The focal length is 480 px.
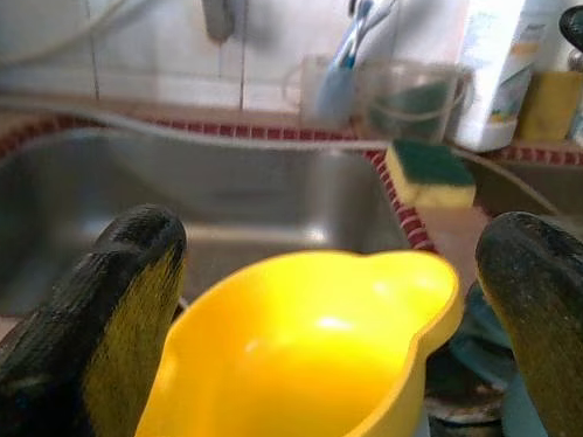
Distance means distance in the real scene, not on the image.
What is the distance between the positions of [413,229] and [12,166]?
0.39m

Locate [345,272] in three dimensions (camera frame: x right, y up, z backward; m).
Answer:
(0.025, -0.025, -0.222)

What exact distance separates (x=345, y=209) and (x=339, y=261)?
0.34 meters

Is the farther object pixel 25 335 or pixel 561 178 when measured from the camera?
pixel 561 178

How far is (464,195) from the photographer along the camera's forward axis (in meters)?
0.43

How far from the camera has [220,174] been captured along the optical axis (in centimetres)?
56.5

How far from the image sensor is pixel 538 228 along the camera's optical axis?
8.9 cm

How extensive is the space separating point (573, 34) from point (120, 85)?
1.691 ft

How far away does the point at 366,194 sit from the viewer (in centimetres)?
52.5

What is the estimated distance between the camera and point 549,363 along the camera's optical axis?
0.250 ft

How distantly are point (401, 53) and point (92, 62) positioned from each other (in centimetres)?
38.8

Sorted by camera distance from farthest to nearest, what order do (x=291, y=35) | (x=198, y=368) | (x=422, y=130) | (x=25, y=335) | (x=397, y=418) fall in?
1. (x=291, y=35)
2. (x=422, y=130)
3. (x=198, y=368)
4. (x=397, y=418)
5. (x=25, y=335)

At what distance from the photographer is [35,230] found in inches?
20.15

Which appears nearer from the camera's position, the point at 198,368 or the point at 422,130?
the point at 198,368

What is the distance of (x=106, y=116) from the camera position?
0.53 meters

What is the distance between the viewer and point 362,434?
0.14 m

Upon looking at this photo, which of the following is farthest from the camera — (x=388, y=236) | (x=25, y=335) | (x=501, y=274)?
(x=388, y=236)

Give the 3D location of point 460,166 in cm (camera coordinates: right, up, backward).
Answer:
(16.6, 5.1, -45.4)

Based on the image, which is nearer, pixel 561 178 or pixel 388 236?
pixel 388 236

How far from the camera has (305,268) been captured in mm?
229

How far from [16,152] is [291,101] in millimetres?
318

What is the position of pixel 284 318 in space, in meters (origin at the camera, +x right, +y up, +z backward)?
(-0.003, -0.048, -0.230)

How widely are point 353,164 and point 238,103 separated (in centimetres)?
18.1
